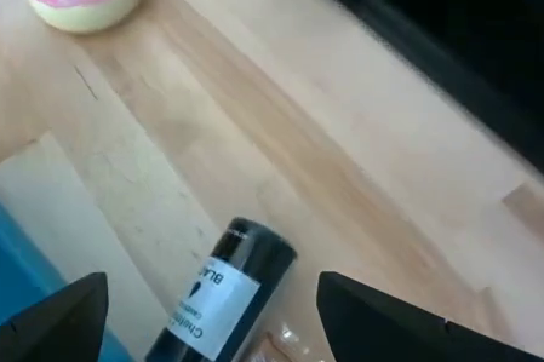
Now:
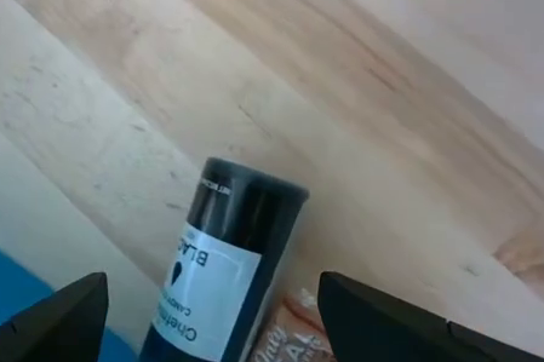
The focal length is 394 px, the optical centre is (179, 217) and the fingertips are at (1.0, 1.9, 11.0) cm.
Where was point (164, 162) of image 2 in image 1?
[195, 222]
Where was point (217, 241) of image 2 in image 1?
[231, 269]
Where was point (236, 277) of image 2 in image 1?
[240, 296]
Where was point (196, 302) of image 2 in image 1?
[207, 309]
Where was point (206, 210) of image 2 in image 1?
[226, 248]
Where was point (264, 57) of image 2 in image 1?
[279, 167]
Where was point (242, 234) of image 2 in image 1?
[249, 267]
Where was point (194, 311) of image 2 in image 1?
[204, 316]
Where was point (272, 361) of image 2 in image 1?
out of view
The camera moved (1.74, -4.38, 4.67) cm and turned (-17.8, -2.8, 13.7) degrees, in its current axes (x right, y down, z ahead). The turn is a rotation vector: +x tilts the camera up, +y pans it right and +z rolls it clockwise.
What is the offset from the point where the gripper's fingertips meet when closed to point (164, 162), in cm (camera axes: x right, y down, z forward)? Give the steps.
In image 1: (195, 222)
Lens distortion: small
Without the rotation = (195, 222) rotated by (17.8, 2.8, -13.7) degrees = (201, 90)
Shift in y = 90 - 162 = -72 px
Pixels from centre = 90 - 217 = -127 px
Depth = (focal length · move down - pixels from centre · move ahead) / shift = (394 · (-4.38) - (-127) · 4.67) / (-72) = (-1725.72 - (-593.09)) / (-72) = -1132.63 / (-72) = 15.7 cm
Right of the camera = (x - centre x) · depth / focal length = (164 - 179) · 15.7 / 394 = -0.6 cm
Down from the camera = (y - centre y) · depth / focal length = (162 - 217) · 15.7 / 394 = -2.2 cm
From the fingertips = (right, down, depth) - fingertips = (-0.6, -2.2, 15.7) - (1.0, 1.9, 11.0) = (-1.6, -4.1, 4.7) cm
Is that point where the fingertips would close? no
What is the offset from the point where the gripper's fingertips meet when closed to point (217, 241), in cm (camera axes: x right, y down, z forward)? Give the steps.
In image 1: (231, 269)
Lens distortion: small
Without the rotation = (231, 269) rotated by (17.8, 2.8, -13.7) degrees = (248, 130)
Shift in y = 130 - 241 = -111 px
Pixels from centre = 130 - 217 = -87 px
Depth = (focal length · move down - pixels from centre · move ahead) / shift = (394 · (-4.38) - (-87) · 4.67) / (-111) = (-1725.72 - (-406.29)) / (-111) = -1319.43 / (-111) = 11.9 cm
Right of the camera = (x - centre x) · depth / focal length = (217 - 179) · 11.9 / 394 = 1.1 cm
Down from the camera = (y - centre y) · depth / focal length = (241 - 217) · 11.9 / 394 = 0.7 cm
From the fingertips = (right, down, depth) - fingertips = (1.1, 0.7, 11.9) - (1.0, 1.9, 11.0) = (0.1, -1.2, 0.9) cm
Is that point where the fingertips would close? maybe
